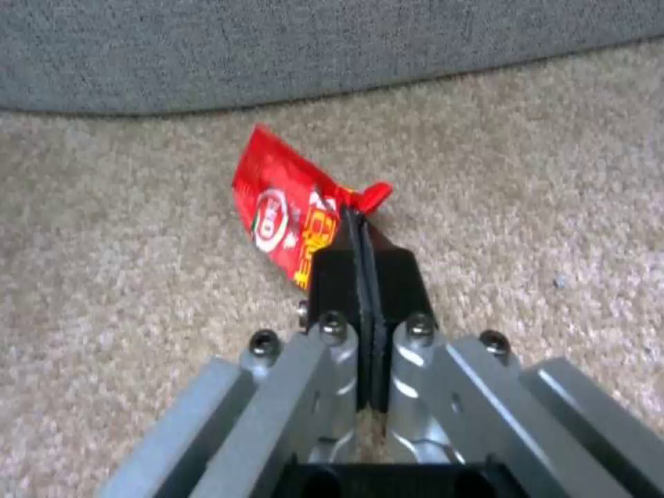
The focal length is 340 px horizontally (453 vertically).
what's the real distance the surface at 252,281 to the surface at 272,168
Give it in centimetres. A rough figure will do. I'd say 4 cm.
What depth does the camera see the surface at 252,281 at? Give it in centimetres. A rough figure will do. I'd estimate 14 cm.
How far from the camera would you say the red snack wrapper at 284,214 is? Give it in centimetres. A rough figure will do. Somewhere near 14 cm.
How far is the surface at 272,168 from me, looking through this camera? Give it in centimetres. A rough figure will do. 14 cm, roughly.
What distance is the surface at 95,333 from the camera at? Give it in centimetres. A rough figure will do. The depth is 13 cm.
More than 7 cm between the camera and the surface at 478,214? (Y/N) Y
